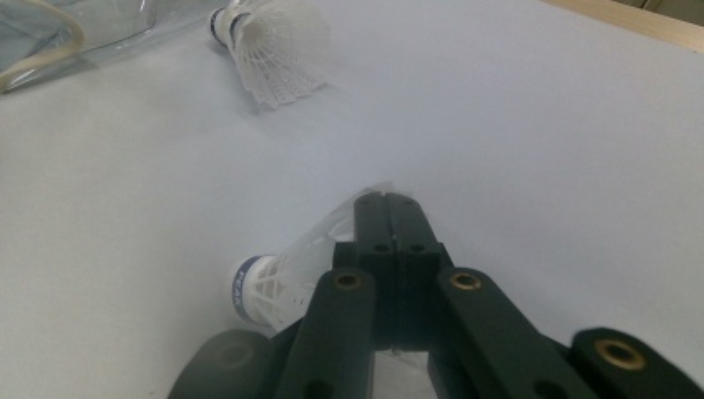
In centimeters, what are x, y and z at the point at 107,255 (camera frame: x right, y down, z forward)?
(-11.4, 2.6, 16.6)

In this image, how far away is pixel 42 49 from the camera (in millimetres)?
259

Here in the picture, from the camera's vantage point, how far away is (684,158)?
0.667 feet

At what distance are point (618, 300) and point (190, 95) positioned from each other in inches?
10.41

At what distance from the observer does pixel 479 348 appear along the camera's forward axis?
0.180 feet

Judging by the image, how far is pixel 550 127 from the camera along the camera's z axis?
220mm

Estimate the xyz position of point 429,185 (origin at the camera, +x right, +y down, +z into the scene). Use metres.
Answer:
(0.041, -0.007, 0.192)

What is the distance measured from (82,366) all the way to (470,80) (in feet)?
0.858

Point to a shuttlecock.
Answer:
[283, 278]

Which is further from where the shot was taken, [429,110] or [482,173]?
[429,110]

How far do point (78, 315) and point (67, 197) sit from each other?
72 mm

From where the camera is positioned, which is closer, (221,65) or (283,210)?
(283,210)

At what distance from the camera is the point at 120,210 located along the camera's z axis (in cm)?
18.3

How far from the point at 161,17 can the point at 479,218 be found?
306 millimetres

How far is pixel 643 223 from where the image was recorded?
177 mm

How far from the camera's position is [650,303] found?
15.2 cm

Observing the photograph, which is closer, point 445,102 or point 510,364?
point 510,364

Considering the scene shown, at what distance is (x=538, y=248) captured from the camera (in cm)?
16.8
